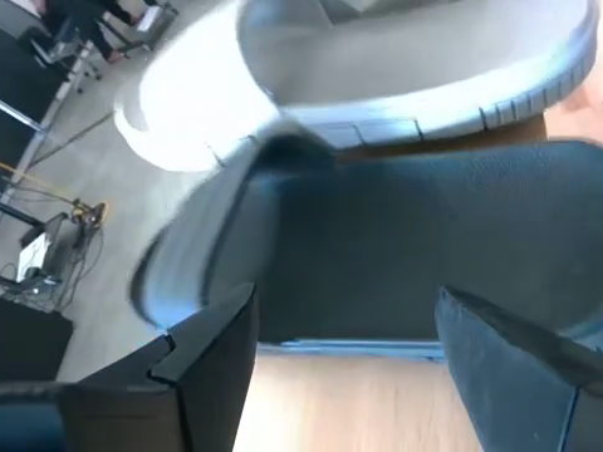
Tell me how far into the scene pixel x=185, y=263 sits, measured from the camera.
0.178 m
What's the depth to pixel x=180, y=369?
0.062 m
How far into the scene is pixel x=282, y=389, counting from the camera?
0.362 m
What distance separates pixel x=377, y=403 from the camera?
0.305 m
Check which of pixel x=186, y=376 and pixel x=555, y=65 is farther from the camera.
pixel x=555, y=65
Looking at this photo, what's the depth of pixel x=86, y=357?
2.192 m
